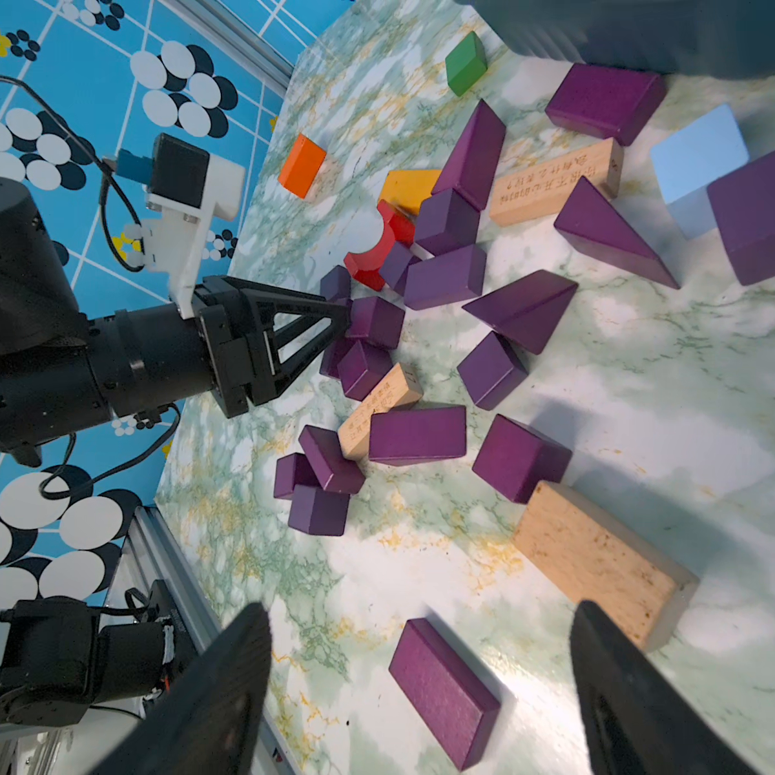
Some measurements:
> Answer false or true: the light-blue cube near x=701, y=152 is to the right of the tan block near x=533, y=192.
true
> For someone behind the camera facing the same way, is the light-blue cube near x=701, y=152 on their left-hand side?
no
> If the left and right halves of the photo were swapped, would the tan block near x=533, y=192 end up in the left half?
yes
